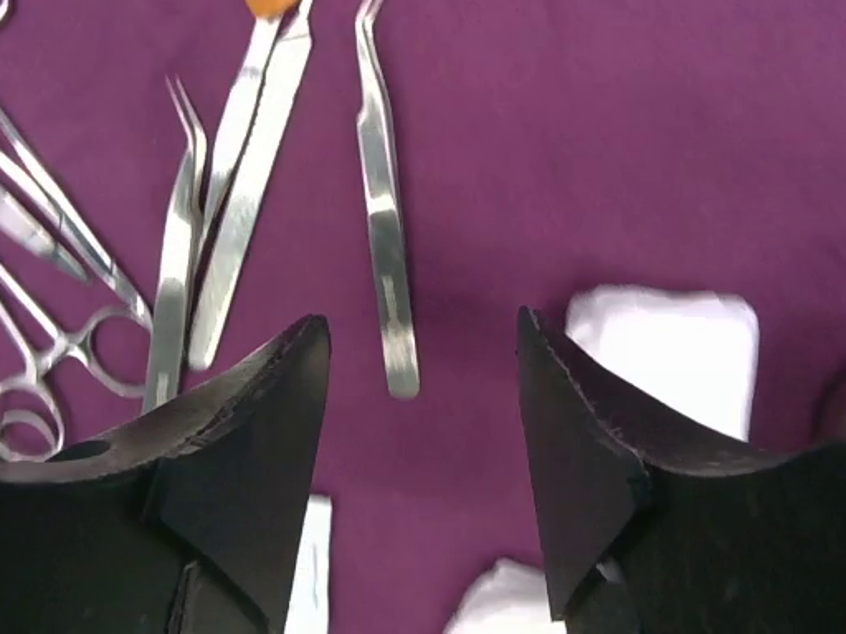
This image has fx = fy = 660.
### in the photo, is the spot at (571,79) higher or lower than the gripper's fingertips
Higher.

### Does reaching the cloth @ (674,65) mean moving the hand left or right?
Right.

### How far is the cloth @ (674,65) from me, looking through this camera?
Approx. 17.4 centimetres.

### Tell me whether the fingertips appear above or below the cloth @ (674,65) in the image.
Below.

